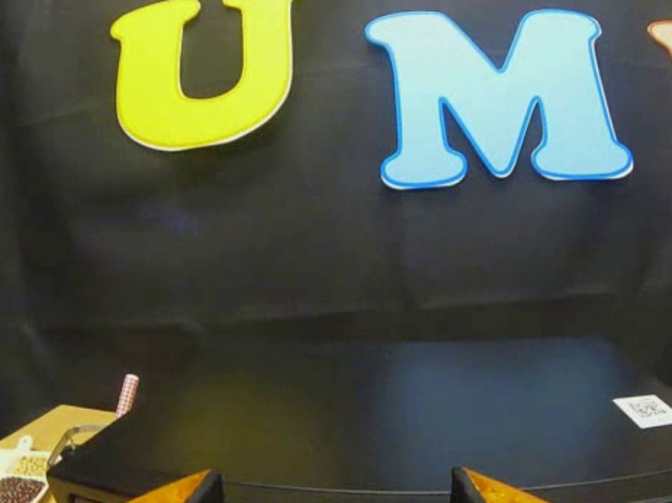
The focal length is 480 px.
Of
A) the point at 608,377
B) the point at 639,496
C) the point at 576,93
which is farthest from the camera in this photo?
the point at 576,93

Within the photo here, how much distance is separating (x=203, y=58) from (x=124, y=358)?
0.537 meters

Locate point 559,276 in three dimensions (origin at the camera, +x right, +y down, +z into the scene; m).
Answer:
(0.295, 0.032, 0.580)

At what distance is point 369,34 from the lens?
61.6cm

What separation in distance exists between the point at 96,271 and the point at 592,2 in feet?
3.002

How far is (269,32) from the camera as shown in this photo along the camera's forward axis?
63.5 centimetres

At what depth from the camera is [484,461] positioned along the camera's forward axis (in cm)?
16.9

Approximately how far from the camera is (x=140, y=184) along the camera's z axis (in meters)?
0.654

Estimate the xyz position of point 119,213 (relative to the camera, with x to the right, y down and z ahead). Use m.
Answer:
(-0.321, -0.070, 0.658)

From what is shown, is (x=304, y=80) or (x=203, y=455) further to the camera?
(x=304, y=80)

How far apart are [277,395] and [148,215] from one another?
0.486 m

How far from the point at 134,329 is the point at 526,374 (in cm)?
57.6

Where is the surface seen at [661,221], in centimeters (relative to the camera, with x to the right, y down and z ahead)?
(45.6, -6.2, 55.9)

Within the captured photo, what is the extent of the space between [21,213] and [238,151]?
409mm

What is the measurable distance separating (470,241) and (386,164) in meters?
0.157

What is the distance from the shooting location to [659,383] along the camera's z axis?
22.2cm

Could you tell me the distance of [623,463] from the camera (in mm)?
149

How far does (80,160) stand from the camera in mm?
668

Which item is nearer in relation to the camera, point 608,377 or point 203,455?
point 203,455

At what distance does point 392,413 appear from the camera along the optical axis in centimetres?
22.5

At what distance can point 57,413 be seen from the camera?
582mm

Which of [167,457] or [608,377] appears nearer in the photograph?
[167,457]

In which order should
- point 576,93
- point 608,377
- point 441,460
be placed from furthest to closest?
point 576,93, point 608,377, point 441,460
